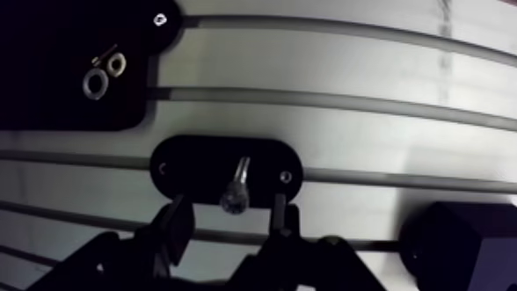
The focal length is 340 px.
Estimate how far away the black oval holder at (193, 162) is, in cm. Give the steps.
Actual span ≈ 10.4 cm
Edge pixels: (149, 165), (303, 176)
Span in the image = √((303 − 149)² + (176 − 165)²) = 154 px
Depth = focal length × actual span / span in the image = 340 × 10.4 / 154 = 23.0 cm
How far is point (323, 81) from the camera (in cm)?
21.4
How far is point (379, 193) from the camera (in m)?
0.231
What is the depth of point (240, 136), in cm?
22.2
